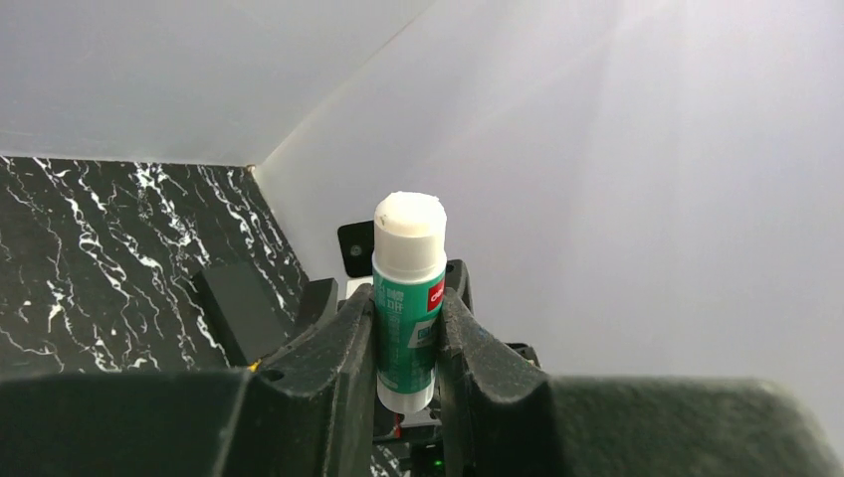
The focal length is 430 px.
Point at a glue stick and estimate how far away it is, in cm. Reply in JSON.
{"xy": [408, 257], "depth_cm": 10.6}
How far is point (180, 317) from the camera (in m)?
0.611
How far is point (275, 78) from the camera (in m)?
0.736
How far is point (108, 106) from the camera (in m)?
0.570
